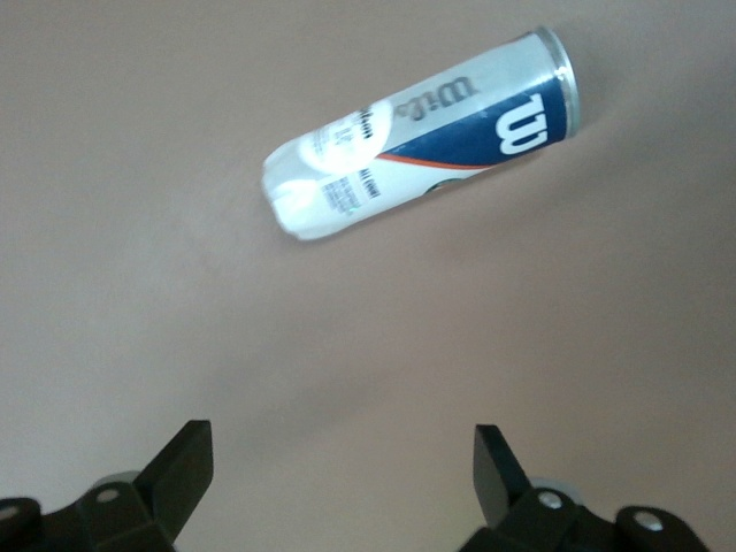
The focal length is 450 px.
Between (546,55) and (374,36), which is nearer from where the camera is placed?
(546,55)

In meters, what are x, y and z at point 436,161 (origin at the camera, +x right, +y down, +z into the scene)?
(0.043, -0.079, 0.294)

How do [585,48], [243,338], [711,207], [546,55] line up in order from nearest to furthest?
[546,55] → [585,48] → [711,207] → [243,338]

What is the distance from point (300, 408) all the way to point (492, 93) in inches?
13.00

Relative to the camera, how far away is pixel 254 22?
34.6 centimetres

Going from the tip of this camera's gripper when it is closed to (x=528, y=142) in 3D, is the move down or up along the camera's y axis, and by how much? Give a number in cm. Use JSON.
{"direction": "up", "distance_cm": 15.4}

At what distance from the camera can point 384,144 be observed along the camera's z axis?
0.957 ft

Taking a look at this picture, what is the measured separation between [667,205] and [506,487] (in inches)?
13.06

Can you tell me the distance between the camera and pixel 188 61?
36.0 cm

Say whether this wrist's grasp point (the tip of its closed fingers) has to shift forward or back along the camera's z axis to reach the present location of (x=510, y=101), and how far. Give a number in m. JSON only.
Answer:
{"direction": "forward", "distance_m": 0.111}

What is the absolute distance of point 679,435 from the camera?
0.41 meters

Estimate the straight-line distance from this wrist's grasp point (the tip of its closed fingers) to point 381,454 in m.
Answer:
0.31

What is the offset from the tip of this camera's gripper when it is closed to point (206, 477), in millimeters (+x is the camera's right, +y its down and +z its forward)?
(-45, 4, -16)

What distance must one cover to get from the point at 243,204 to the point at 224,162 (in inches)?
1.48

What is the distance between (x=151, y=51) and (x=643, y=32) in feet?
1.24

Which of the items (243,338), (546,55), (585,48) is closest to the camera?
(546,55)

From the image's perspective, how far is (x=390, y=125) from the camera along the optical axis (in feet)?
0.95

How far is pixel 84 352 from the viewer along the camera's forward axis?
1.482 ft

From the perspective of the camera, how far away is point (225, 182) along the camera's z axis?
385 mm

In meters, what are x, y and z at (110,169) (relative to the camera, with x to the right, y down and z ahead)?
(-0.232, -0.099, 0.393)

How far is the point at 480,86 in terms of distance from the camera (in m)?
0.28

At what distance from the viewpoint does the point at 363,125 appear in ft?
0.97

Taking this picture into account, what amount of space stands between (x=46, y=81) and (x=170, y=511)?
41.0 cm

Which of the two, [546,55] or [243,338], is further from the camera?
[243,338]

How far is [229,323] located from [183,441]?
0.989 feet

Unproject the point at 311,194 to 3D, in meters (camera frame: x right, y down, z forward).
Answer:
(-0.042, -0.059, 0.307)

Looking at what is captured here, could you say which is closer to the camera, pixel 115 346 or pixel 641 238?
pixel 641 238
